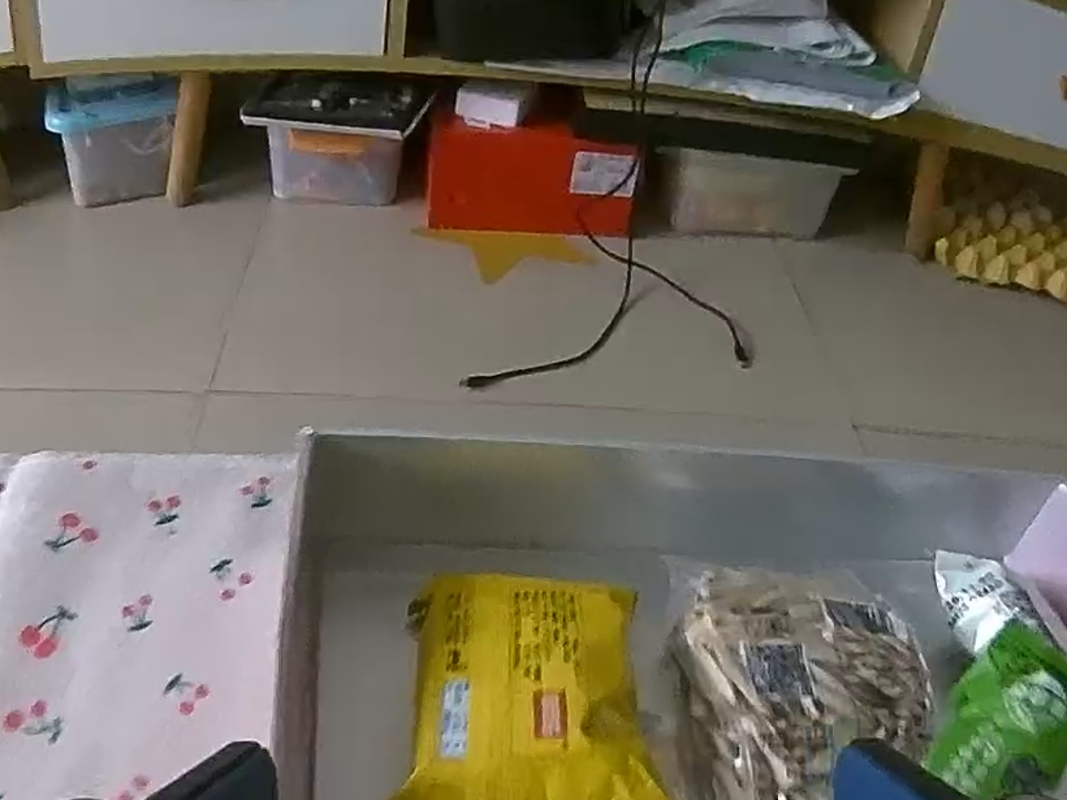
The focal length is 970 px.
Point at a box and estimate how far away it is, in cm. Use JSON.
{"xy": [545, 181], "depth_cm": 97.5}
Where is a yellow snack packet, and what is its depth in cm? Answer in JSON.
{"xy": [531, 749], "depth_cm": 21.1}
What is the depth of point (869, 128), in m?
0.953
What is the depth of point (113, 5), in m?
0.775
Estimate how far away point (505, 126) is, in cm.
93.6
